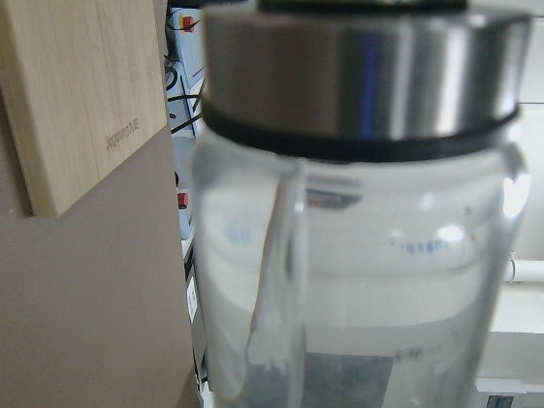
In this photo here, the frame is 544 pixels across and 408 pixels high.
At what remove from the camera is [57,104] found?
294 millimetres

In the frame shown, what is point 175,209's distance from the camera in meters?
0.601

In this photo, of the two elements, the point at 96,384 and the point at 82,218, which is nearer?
the point at 82,218

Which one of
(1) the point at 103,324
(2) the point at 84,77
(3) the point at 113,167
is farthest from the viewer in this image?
(1) the point at 103,324

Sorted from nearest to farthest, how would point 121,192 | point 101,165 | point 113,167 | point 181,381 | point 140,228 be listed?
point 101,165
point 113,167
point 121,192
point 140,228
point 181,381

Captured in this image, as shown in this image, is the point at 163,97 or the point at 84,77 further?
the point at 163,97

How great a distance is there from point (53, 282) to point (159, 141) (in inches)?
9.70

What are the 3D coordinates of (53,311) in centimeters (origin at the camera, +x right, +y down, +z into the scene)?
(-15.6, 7.7, 32.5)

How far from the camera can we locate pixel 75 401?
0.357 m

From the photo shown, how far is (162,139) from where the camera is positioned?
539 mm

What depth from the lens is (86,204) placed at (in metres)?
0.366

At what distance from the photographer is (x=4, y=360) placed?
0.272m

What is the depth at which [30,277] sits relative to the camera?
29.7 cm

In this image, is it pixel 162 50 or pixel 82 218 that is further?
pixel 162 50

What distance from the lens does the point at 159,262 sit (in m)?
0.547

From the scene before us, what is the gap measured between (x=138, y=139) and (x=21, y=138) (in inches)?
6.18

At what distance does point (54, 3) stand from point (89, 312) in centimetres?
23.5

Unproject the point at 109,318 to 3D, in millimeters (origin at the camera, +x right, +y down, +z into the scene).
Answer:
(-148, 104, 413)

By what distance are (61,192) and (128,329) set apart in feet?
0.682

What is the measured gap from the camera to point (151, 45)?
1.492ft

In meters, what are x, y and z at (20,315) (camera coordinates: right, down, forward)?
(-0.159, 0.071, 0.288)

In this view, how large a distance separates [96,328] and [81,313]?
3.2 cm

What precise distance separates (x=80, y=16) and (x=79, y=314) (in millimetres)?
223
